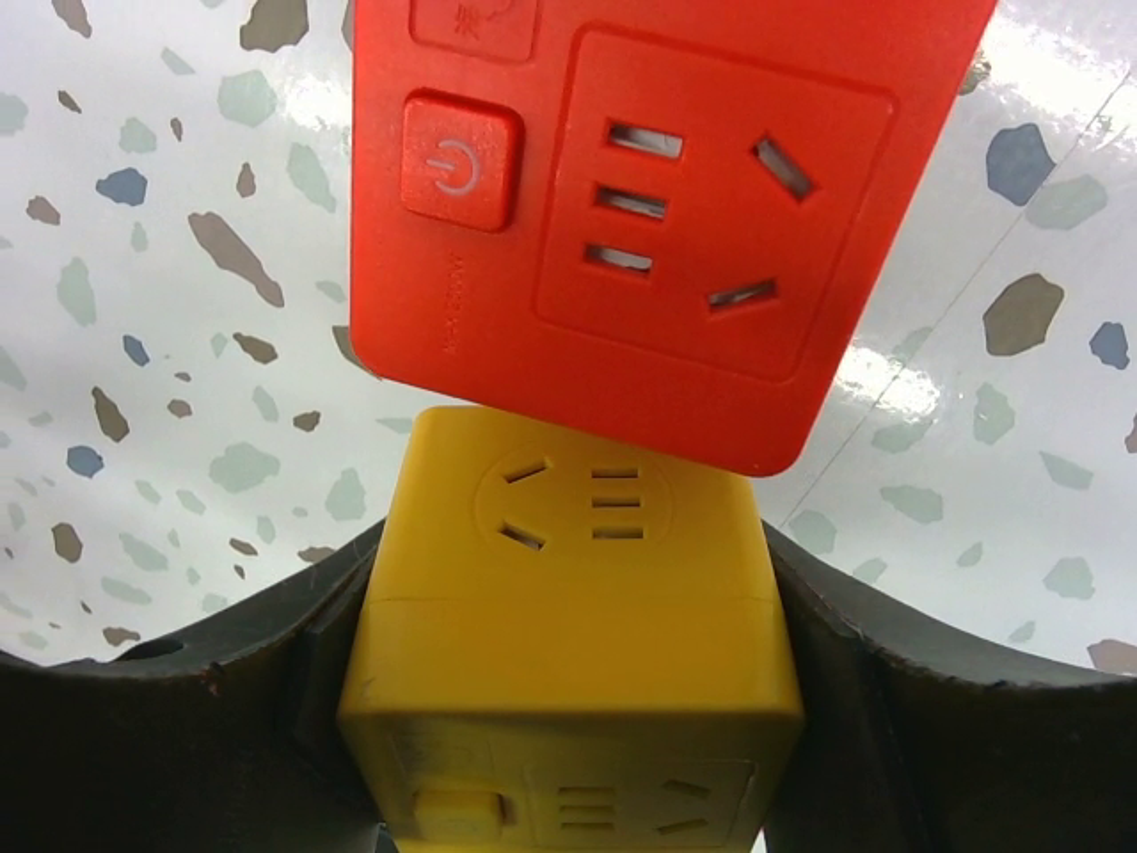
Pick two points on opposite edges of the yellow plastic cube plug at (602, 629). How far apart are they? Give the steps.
Real size ~ 5.7 cm
Opposite edges: (357, 629), (786, 629)
Size in the image = 786 - 357 = 429 px
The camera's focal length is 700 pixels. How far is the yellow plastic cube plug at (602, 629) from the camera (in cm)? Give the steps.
Depth = focal length * real size / size in the image = 700 * 5.7 / 429 = 9.3 cm
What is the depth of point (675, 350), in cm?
8.1
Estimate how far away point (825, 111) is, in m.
0.066
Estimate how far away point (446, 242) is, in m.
0.080
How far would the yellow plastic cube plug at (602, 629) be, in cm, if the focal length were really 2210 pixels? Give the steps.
Depth = focal length * real size / size in the image = 2210 * 5.7 / 429 = 29.4 cm
